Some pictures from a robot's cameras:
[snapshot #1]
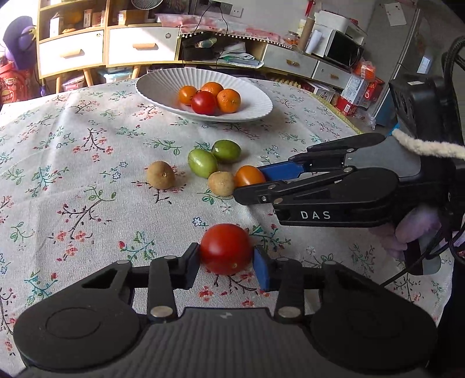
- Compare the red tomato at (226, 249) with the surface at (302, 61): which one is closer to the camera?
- The red tomato at (226, 249)
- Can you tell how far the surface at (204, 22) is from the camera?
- 858 millimeters
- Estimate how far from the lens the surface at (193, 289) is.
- 144 millimeters
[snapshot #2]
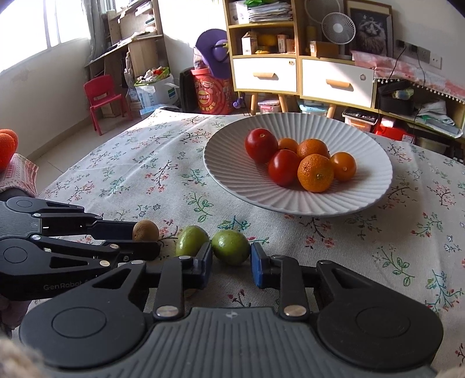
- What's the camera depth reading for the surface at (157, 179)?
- 271 millimeters
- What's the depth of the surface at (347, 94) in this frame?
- 826 millimeters
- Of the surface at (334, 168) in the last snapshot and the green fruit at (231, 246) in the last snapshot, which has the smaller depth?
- The green fruit at (231, 246) in the last snapshot
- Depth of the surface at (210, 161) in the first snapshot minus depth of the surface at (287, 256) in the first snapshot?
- 32 millimeters
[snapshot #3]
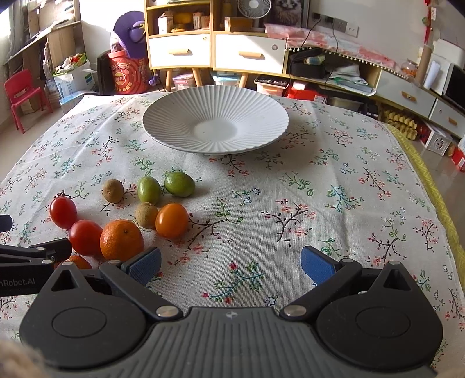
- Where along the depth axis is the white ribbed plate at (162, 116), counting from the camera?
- 293 millimeters
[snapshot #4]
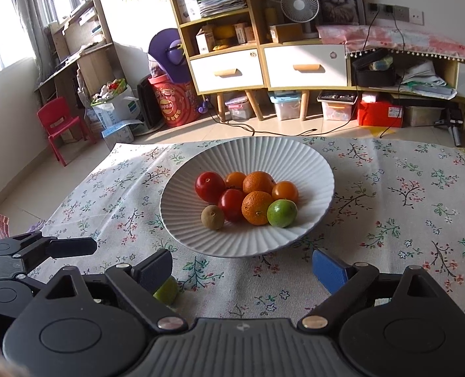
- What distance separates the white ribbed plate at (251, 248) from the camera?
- 216 millimeters
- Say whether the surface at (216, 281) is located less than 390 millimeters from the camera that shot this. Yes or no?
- Yes
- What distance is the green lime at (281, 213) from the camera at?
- 222 millimeters
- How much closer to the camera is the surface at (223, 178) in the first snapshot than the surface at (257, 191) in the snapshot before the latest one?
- 39 millimeters
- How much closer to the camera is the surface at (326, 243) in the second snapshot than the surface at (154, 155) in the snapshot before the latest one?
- 115 millimeters
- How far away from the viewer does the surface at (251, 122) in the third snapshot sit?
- 311 millimeters
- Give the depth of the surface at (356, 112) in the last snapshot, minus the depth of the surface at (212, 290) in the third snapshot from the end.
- 877 millimeters
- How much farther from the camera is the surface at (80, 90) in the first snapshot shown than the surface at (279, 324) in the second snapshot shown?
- 255 millimeters
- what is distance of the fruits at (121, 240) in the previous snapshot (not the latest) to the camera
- 158 millimeters
